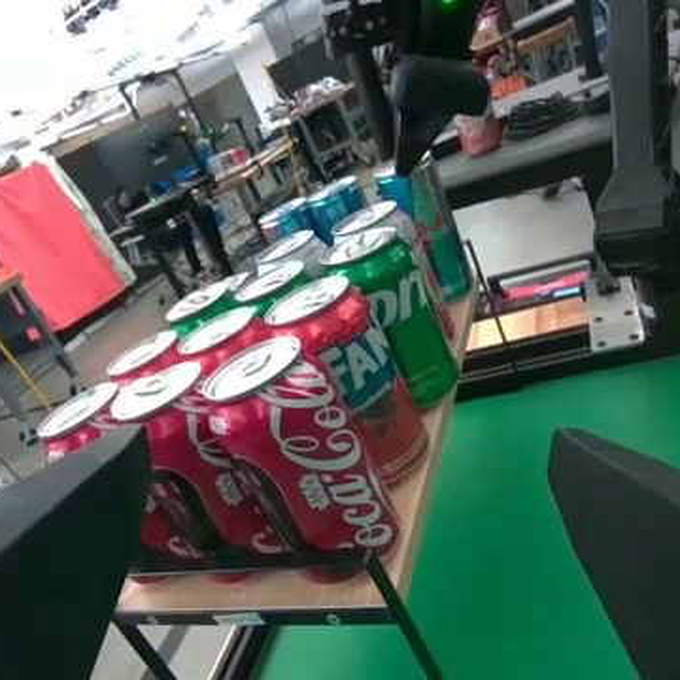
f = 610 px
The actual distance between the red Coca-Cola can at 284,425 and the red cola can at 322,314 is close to 8.0 centimetres.
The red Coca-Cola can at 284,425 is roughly 5.8 centimetres across.
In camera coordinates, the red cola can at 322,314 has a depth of 33.5 centimetres.
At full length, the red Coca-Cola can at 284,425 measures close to 10.9 centimetres.
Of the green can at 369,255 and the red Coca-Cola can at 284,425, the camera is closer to the red Coca-Cola can.
